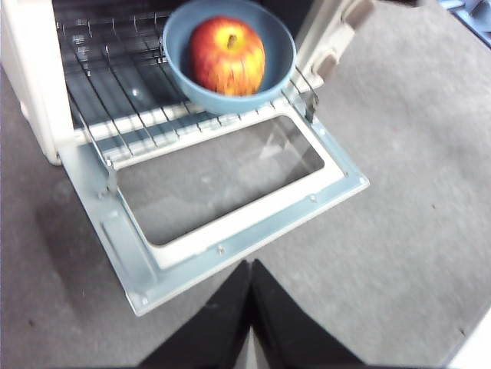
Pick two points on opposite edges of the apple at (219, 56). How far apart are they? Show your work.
Actual size ≈ 7.4 cm
Opposite edges: (189, 56), (265, 56)
Size in pixels = 265 − 189 = 76 px
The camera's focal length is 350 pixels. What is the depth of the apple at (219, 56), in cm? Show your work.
Distance = focal length × actual size ÷ size in pixels = 350 × 7.4 ÷ 76 = 34.1 cm
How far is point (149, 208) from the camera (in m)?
0.36
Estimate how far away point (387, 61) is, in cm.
65.0
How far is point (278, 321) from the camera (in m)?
0.08
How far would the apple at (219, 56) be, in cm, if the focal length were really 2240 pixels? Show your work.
Distance = focal length × actual size ÷ size in pixels = 2240 × 7.4 ÷ 76 = 218.1 cm
